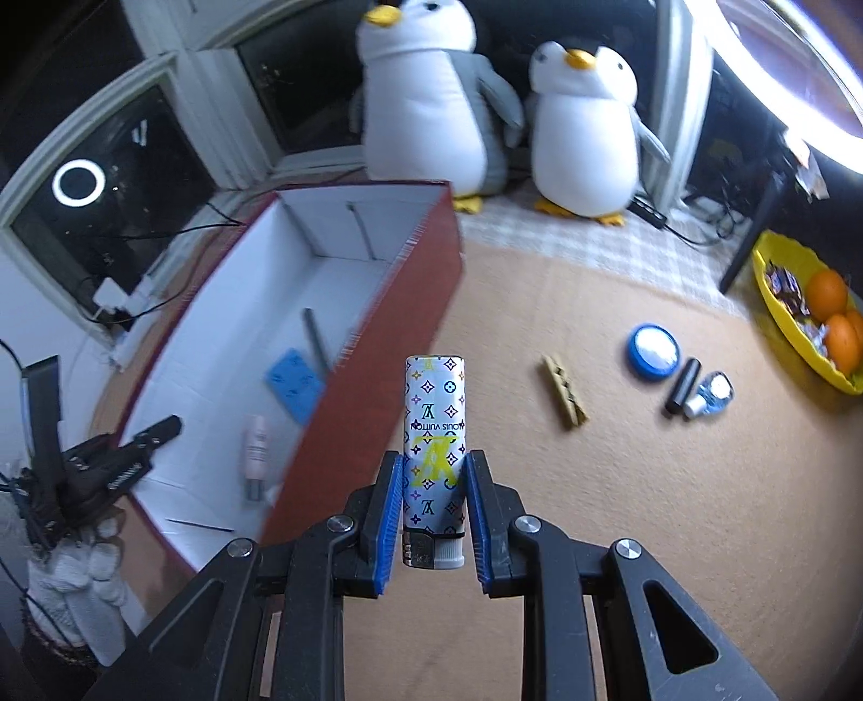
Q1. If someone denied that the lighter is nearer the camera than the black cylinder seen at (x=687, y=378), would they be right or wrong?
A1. Wrong

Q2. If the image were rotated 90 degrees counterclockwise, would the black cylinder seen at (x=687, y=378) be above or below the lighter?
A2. Above

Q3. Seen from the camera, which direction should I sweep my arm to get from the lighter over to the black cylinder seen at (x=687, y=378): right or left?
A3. Right

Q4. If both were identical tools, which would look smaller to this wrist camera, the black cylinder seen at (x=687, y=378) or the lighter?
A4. The black cylinder

